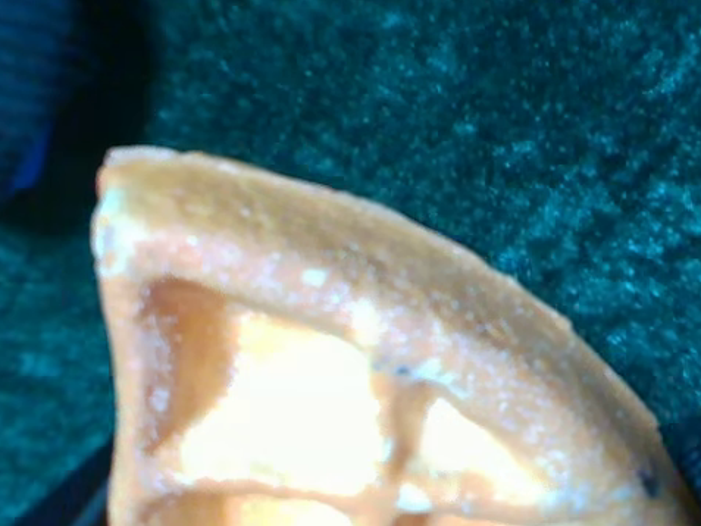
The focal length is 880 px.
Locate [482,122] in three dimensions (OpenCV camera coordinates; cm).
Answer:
(2.3, -2.4, 15.2)

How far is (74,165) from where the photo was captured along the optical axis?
0.160 metres

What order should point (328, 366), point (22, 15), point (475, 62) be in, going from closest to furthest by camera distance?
point (328, 366) → point (22, 15) → point (475, 62)

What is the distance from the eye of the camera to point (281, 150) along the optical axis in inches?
6.15

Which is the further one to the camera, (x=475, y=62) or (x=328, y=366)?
(x=475, y=62)

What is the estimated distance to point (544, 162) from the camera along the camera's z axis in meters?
0.153

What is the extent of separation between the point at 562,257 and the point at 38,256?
95 millimetres

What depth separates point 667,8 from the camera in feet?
0.476

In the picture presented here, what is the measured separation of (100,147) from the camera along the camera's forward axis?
0.519ft

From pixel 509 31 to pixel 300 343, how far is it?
8.1 cm

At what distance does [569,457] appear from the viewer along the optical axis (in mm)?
89

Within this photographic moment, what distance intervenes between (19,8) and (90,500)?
0.233 ft

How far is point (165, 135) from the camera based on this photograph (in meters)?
0.157

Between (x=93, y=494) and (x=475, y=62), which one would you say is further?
(x=475, y=62)

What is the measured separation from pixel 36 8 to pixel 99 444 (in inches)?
3.39

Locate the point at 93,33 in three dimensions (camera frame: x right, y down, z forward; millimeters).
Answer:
(-43, -39, 152)

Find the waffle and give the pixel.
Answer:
(360,437)

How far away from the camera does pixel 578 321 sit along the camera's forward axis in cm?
16.1
